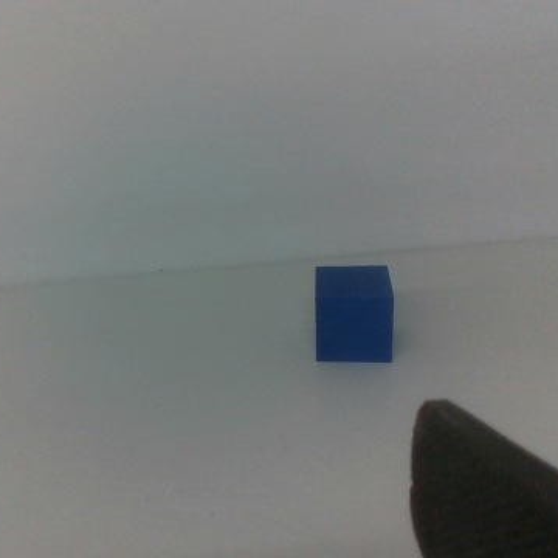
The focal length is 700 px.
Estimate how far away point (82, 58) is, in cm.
58.6
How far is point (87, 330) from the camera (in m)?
0.58
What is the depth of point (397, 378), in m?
0.47
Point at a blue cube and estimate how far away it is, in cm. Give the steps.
Pixel: (355, 301)
Edge pixels: (354, 267), (354, 361)
Apparent span = 361 − 267 = 94 px
Actual span ≈ 6.8 cm
Distance = focal length × actual span ÷ apparent span = 700 × 6.8 ÷ 94 = 50.6 cm
